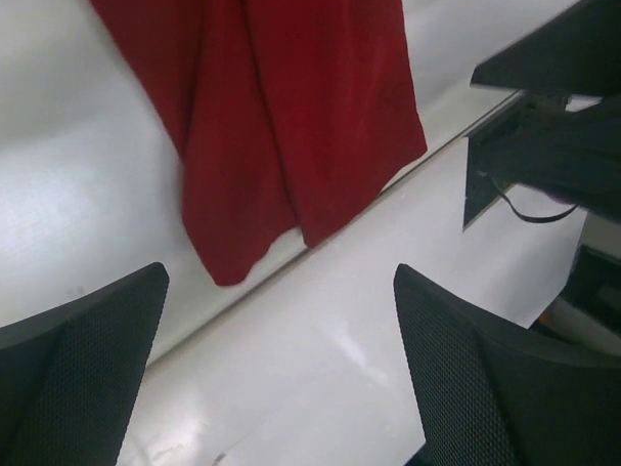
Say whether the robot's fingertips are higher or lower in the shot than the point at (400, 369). Higher.
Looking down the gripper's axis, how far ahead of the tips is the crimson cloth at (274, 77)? Roughly 0.129 meters.
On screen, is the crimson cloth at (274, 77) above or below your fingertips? Above.
